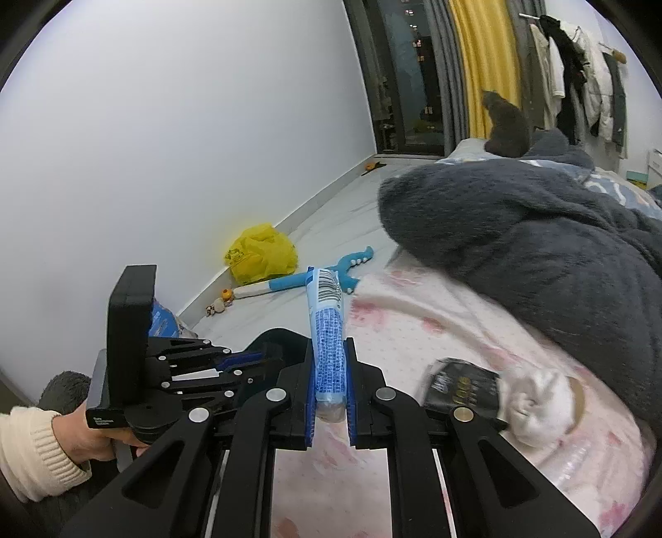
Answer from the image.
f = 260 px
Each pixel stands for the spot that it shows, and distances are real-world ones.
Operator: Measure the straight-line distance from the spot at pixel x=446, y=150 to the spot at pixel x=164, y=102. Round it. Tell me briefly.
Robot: Looks like 1.8m.
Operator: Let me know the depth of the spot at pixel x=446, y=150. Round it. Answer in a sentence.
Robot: That's 1.6m.
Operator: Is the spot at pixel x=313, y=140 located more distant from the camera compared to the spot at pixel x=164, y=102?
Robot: Yes.
